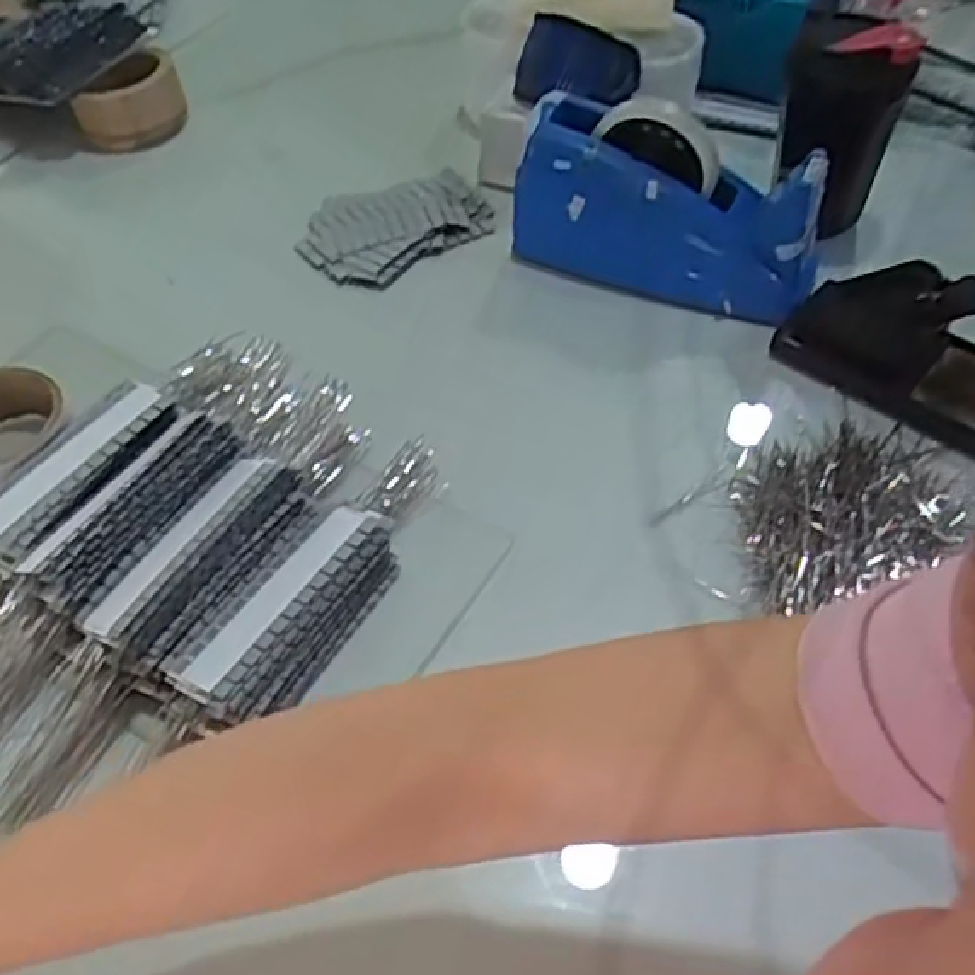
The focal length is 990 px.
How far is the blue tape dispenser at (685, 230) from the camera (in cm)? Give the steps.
Endpoints: (516, 175), (816, 244)
Physical span ~ 21.6 cm
Apparent span = sqrt((816 - 516)**2 + (244 - 175)**2) = 308 px
Depth = focal length * physical span / apparent span = 990 * 21.6 / 308 = 69.4 cm
